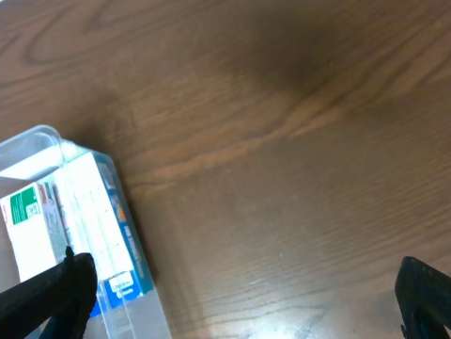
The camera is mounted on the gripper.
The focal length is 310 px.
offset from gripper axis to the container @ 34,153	left by 21.2 centimetres and down by 4.1 centimetres
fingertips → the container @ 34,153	29.8 centimetres
